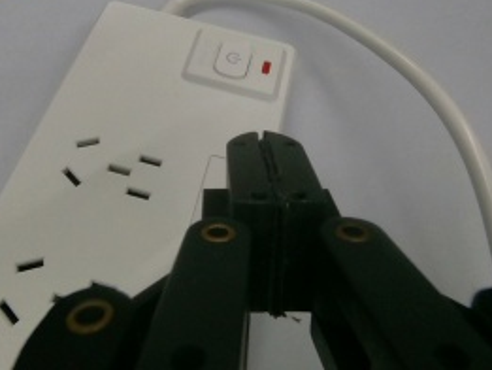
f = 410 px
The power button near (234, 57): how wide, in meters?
0.014
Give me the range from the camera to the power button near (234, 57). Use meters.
0.165
